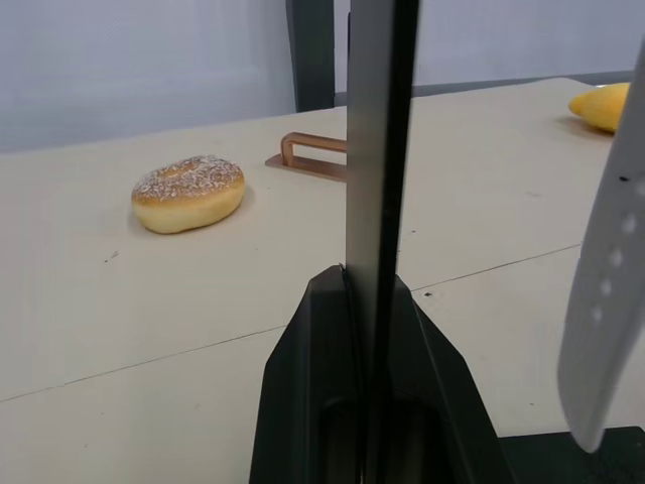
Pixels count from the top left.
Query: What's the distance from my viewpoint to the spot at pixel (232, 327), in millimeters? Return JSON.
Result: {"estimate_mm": 222}
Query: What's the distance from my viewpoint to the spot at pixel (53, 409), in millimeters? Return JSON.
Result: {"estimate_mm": 182}
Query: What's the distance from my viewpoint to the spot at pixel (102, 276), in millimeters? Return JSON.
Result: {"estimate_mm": 268}
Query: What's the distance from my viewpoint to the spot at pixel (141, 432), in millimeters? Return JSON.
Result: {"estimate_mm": 170}
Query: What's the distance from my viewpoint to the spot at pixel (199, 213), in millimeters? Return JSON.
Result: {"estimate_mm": 308}
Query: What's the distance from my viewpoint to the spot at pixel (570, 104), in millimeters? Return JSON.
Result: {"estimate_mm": 488}
